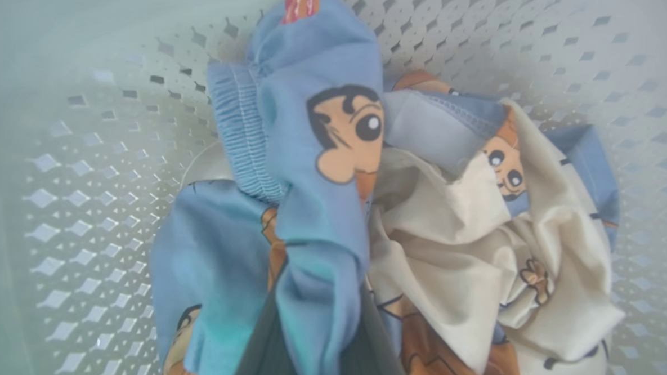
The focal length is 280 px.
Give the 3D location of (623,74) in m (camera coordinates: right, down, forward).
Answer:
(0.113, -0.044, 0.103)

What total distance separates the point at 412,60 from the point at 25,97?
0.146 meters

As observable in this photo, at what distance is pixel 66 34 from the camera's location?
72 millimetres

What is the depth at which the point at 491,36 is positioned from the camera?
0.364ft

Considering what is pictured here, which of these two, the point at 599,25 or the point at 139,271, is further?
the point at 139,271

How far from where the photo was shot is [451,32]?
0.110 m

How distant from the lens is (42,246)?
98mm

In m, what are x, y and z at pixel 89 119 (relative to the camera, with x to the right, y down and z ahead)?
(-0.094, -0.026, 0.100)

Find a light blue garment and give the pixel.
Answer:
[322, 167]

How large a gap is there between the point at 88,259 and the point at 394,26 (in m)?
0.160

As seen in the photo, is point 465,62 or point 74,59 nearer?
point 74,59

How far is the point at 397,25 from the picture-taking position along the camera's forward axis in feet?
0.344

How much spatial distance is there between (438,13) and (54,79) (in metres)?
0.134

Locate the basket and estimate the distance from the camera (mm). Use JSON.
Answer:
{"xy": [79, 206], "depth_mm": 110}

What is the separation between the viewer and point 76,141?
0.332ft

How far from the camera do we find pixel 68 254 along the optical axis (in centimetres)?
10.7

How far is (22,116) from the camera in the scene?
82 mm

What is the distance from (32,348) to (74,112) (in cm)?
8.7
